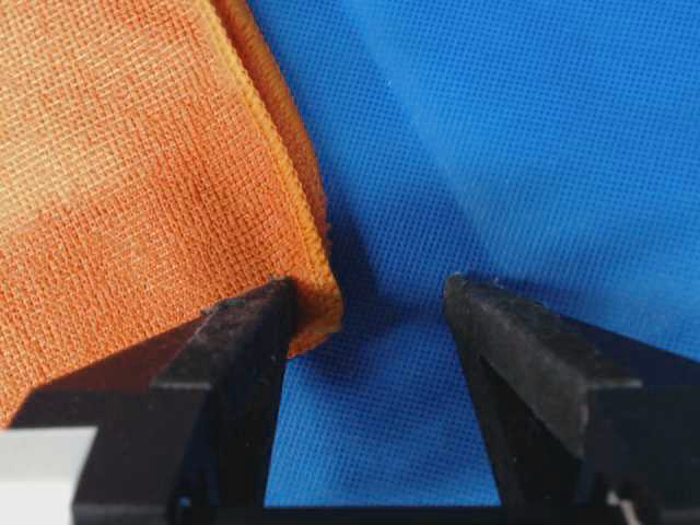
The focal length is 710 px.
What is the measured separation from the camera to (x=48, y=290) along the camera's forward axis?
0.584 ft

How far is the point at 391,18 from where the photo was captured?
17.7 cm

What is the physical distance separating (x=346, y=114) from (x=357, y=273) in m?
0.041

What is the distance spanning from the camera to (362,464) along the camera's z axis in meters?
0.171

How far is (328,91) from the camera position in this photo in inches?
7.12

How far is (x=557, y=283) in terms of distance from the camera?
0.555ft

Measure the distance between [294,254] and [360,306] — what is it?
0.81 inches

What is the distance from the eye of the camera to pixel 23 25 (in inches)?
7.02

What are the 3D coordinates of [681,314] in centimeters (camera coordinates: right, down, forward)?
(7.9, 1.0, 16.7)

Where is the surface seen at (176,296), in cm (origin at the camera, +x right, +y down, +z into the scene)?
(-4.2, 0.6, 17.6)

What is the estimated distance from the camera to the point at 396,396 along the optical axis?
0.172 meters

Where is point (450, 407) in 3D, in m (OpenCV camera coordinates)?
(0.025, 0.032, 0.170)

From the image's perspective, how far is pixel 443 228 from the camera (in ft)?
0.570

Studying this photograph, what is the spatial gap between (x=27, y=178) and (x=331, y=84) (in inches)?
3.15

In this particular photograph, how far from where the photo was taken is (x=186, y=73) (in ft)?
0.581

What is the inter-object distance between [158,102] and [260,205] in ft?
0.119
